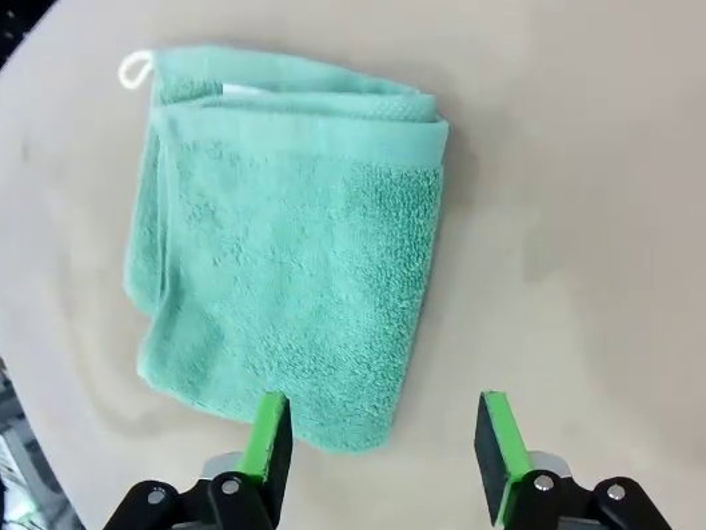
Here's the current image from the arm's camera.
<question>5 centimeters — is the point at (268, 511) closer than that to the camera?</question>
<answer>No</answer>
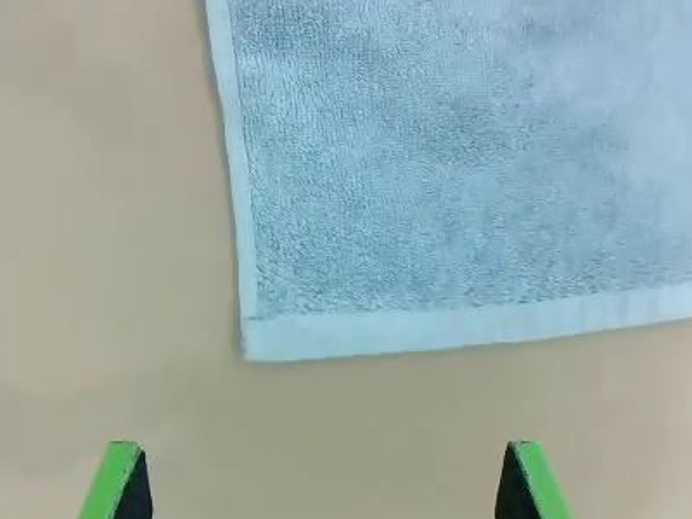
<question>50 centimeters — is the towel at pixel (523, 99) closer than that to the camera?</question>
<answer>Yes</answer>
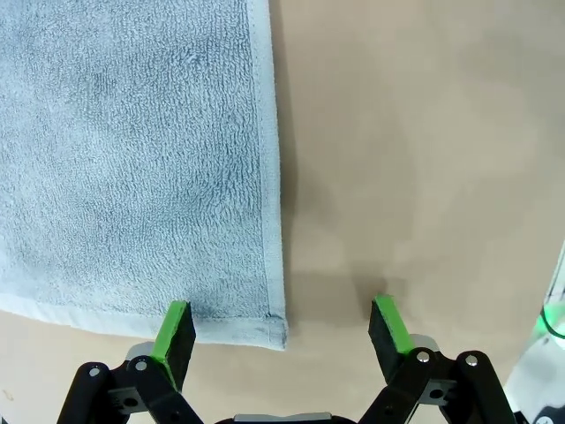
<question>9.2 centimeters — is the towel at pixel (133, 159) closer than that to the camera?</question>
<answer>No</answer>
